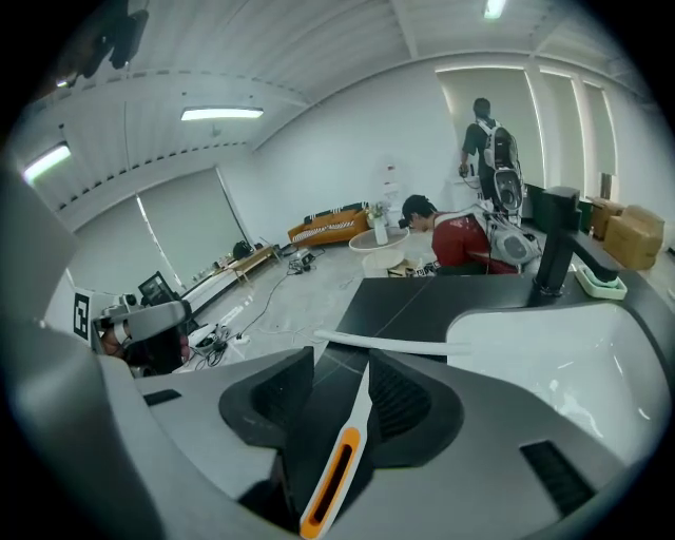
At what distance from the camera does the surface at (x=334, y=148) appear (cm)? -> 254.4 centimetres
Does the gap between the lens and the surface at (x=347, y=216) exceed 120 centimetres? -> Yep
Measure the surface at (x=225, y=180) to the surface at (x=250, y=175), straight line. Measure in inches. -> 27.1 inches
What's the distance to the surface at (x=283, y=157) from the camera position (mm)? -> 3060 millimetres
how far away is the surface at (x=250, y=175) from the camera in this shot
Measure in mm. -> 3296 millimetres
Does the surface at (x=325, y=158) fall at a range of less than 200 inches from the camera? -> Yep
